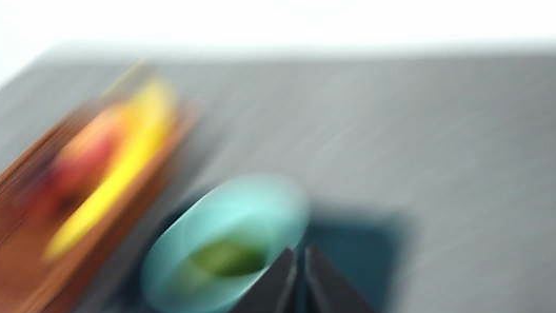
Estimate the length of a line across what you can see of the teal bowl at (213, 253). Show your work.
Actual size ~ 19.6 cm
Edge pixels: (156, 309), (290, 181)
Size in the image = sqrt((290 - 156)**2 + (309 - 181)**2) = 185 px
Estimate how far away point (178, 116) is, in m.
0.586
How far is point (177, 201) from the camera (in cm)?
56.3
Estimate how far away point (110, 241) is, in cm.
49.4
